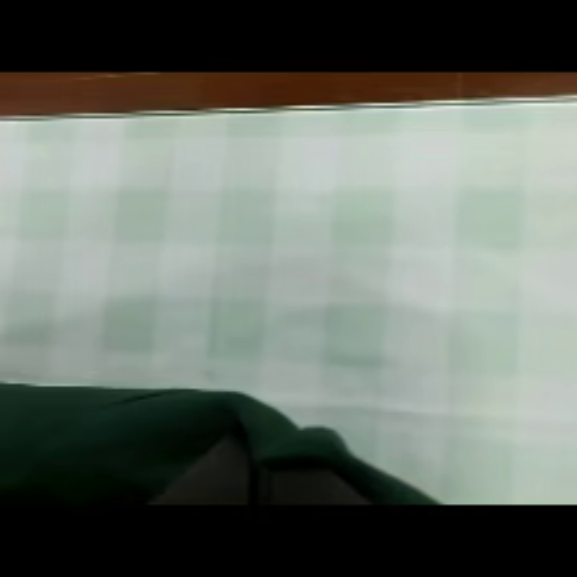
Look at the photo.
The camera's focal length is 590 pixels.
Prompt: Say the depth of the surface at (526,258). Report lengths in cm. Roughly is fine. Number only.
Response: 39

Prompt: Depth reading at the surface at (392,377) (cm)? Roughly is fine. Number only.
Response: 39

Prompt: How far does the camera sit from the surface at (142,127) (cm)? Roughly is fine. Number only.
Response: 47

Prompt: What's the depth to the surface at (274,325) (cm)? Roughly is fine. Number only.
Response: 42

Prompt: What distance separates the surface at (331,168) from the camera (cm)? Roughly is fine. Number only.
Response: 43

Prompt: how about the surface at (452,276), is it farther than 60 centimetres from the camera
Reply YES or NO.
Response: NO.

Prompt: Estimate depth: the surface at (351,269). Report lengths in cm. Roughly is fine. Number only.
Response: 41

